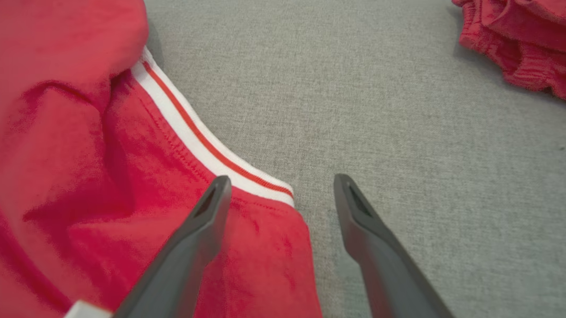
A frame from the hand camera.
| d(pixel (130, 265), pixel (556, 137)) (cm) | 23 |
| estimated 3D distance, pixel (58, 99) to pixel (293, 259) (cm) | 11 |
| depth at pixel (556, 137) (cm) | 15 |
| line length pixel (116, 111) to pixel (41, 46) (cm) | 6 |
